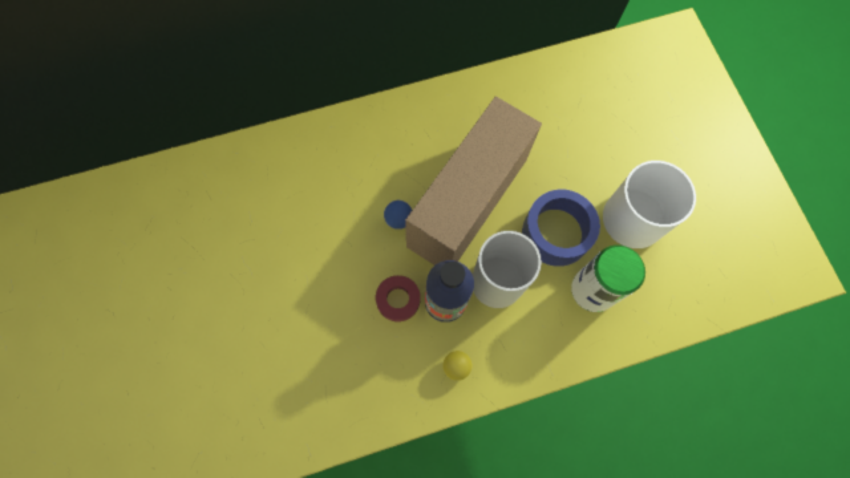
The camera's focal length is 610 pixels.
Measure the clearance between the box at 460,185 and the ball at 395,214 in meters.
0.013
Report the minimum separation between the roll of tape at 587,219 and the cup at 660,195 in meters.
0.023
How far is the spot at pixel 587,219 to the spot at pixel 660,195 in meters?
0.126
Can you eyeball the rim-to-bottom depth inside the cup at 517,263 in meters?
0.111
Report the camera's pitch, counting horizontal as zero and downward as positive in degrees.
72
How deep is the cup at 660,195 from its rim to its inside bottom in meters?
0.099
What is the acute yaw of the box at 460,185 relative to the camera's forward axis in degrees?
30
